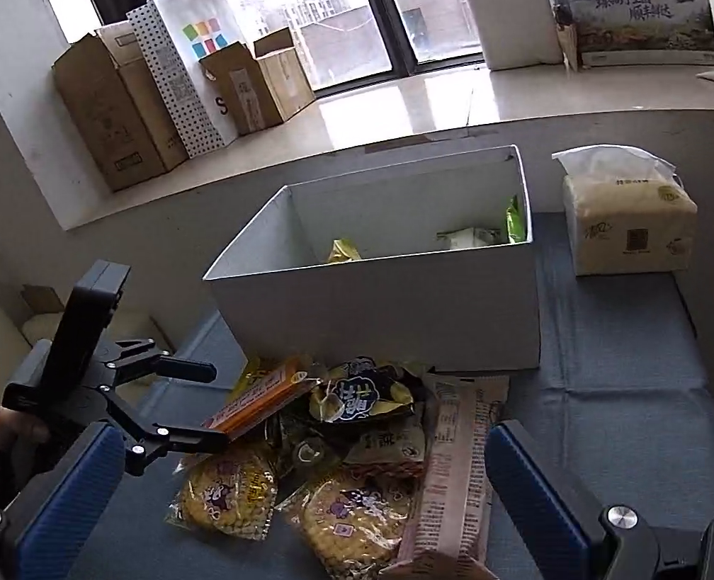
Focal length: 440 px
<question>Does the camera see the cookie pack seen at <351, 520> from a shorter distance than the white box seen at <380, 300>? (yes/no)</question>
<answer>Yes</answer>
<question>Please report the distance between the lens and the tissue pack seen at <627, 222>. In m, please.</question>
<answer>0.356 m</answer>
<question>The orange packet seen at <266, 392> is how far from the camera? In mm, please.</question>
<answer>333 mm</answer>
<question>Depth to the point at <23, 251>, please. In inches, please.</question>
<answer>38.9 in</answer>
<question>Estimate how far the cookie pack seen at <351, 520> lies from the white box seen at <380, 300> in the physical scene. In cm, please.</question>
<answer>16.5 cm</answer>
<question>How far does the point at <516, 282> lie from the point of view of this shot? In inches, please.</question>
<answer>11.7 in</answer>
